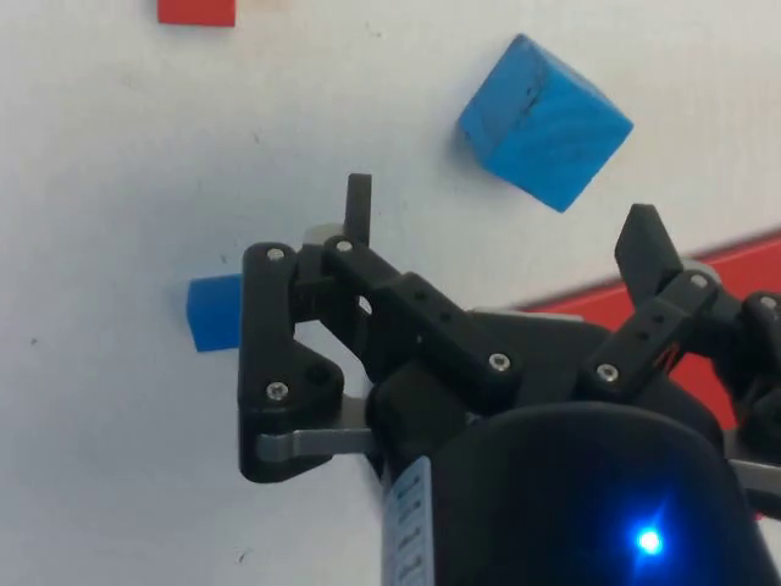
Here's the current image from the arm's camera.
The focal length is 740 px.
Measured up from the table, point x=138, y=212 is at 0.00m.
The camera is 0.34m above the table.
